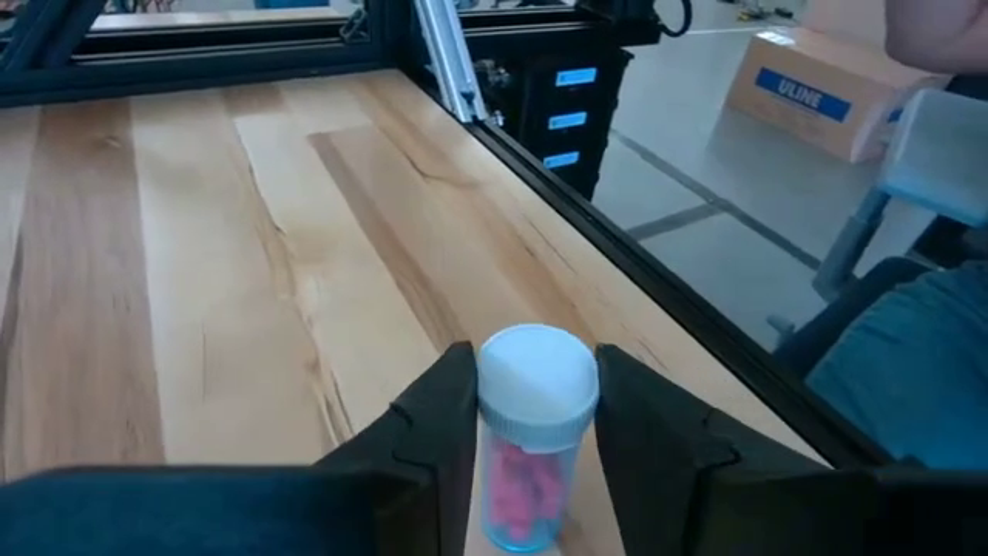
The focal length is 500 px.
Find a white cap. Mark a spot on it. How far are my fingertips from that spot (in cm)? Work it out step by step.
Where the fingertips would meet: pixel (543, 370), depth ≈ 11.0 cm
White cap: pixel (536, 363), depth ≈ 10.4 cm
Ahead = object depth − fingertip depth = 10.4 − 11.0 = -0.6 cm
Right of the fingertips ≈ -0.2 cm
Down from the fingertips ≈ -0.2 cm
Straight-line distance = √(ahead² + right² + down²) = √((-0.6)² + (-0.2)² + (-0.2)²) = 0.7 cm
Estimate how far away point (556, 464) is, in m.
0.106
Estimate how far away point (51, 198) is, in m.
0.231
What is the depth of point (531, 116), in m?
0.480
